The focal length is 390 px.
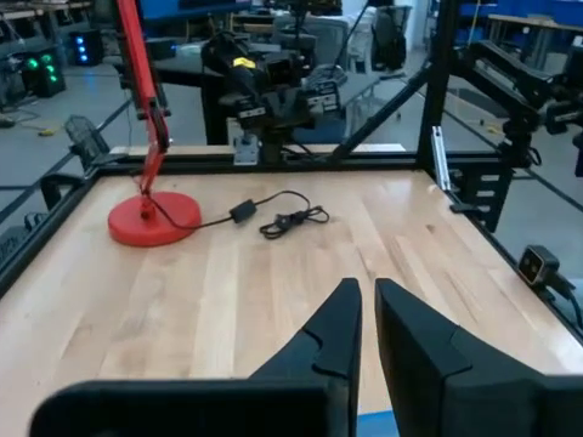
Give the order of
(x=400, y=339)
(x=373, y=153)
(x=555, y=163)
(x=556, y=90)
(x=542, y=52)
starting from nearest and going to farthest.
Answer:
(x=400, y=339), (x=556, y=90), (x=373, y=153), (x=555, y=163), (x=542, y=52)

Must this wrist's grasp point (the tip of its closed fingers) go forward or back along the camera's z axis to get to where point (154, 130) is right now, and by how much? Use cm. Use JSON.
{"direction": "forward", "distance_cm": 33.0}

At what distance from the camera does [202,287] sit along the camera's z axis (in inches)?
21.70

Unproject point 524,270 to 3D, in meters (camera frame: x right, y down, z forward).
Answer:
(0.341, 0.076, 0.546)

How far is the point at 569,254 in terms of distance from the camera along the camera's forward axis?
6.858ft

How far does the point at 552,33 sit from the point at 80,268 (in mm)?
5620

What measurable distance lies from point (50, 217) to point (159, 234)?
20.6 centimetres

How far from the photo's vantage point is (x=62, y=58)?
5614mm

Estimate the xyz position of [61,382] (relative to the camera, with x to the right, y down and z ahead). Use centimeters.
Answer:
(-23.5, 16.9, 42.1)

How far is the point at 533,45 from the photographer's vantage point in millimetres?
4584

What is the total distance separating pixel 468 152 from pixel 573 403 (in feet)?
3.37

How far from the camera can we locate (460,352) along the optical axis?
0.06 m

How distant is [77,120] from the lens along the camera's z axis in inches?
88.35

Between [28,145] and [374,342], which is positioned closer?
[374,342]

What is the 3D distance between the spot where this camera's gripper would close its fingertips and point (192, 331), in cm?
41.3

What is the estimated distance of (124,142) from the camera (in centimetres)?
345.2

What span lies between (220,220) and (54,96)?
17.121 ft

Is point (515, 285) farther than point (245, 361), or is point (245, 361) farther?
point (515, 285)

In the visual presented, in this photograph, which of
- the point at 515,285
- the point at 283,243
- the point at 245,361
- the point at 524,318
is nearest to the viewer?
the point at 245,361

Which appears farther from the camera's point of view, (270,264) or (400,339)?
(270,264)

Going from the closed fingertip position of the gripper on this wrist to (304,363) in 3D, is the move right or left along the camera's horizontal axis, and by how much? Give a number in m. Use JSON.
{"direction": "left", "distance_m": 0.018}

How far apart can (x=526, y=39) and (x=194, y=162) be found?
5357 mm

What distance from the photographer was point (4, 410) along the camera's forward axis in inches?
15.55

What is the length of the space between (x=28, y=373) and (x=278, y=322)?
0.27 metres

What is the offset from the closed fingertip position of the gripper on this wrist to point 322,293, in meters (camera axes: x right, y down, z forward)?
(0.023, 0.082, 0.426)

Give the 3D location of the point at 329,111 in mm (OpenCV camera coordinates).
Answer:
(67, -184, 674)

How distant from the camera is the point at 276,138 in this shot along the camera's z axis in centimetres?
86.0
